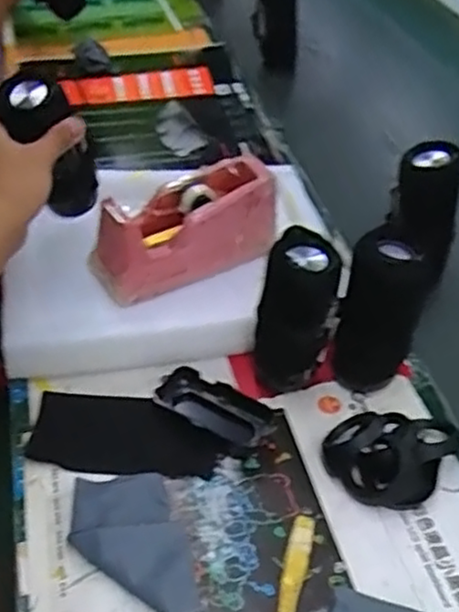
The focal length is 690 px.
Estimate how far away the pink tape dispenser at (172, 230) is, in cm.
74.2
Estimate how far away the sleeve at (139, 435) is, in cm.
62.7
